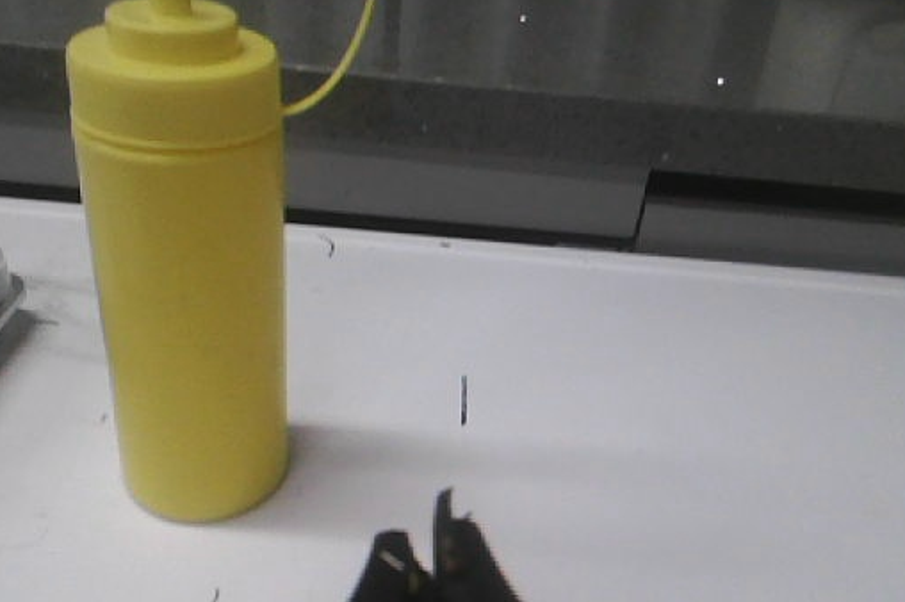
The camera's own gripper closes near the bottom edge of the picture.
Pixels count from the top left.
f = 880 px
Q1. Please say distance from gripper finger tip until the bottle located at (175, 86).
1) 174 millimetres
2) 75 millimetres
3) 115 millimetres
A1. 1

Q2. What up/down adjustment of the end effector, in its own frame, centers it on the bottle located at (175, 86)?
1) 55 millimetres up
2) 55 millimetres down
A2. 1

